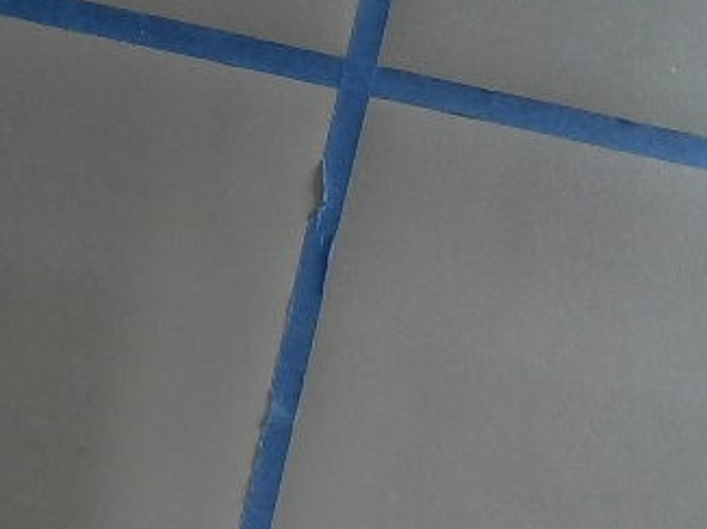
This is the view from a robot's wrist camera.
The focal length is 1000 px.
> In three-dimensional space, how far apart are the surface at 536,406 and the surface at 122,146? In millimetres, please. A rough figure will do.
160 millimetres
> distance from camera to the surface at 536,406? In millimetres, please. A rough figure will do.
337 millimetres
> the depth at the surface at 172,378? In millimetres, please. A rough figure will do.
323 millimetres
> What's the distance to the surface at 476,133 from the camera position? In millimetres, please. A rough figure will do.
335 millimetres
